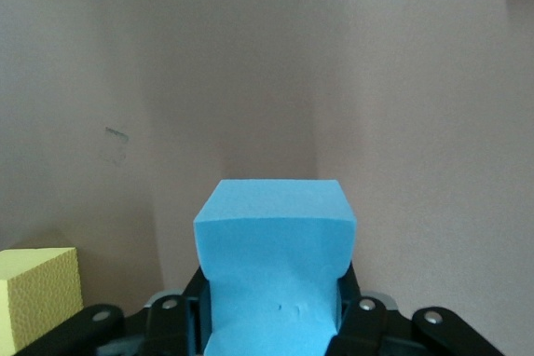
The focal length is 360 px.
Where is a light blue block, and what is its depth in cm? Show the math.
Location: (275, 239)
Opposite edges: (205, 274), (342, 274)
Size in the image = 342 - 205 = 137 px
True size ≈ 5.1 cm
Distance from the camera = focal length × true size / size in the image = 360 × 5.1 / 137 = 13.4 cm
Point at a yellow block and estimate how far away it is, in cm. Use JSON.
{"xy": [39, 279], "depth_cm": 24.6}
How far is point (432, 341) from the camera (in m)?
0.098
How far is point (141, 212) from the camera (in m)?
0.270
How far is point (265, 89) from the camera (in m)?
0.251
